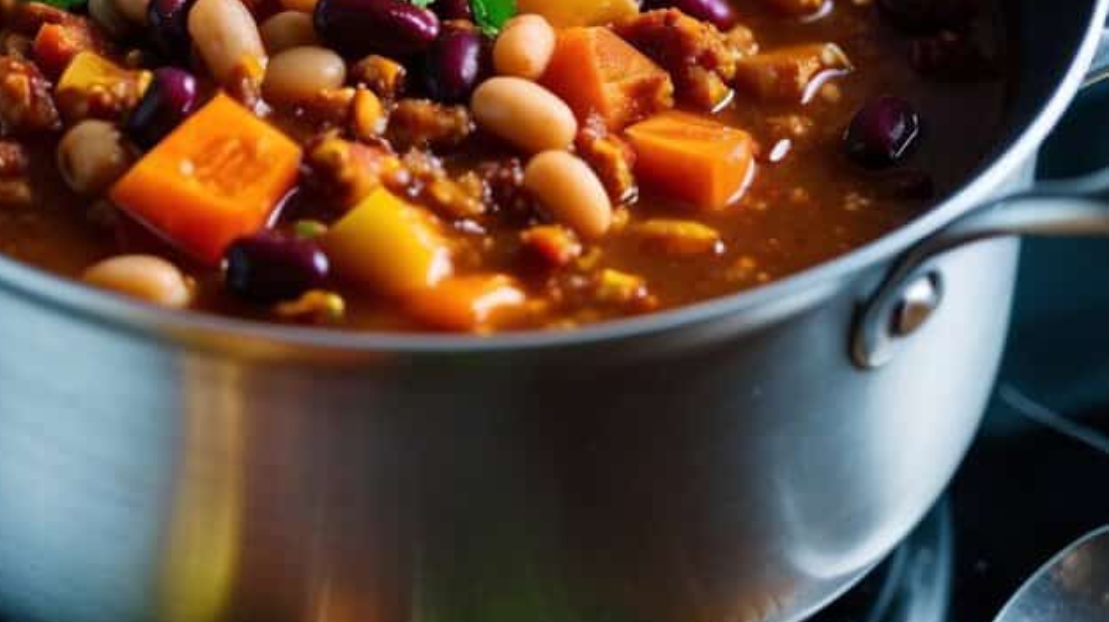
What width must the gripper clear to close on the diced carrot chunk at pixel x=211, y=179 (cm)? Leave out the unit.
2.9
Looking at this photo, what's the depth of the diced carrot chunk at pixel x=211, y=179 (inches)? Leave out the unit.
26.0
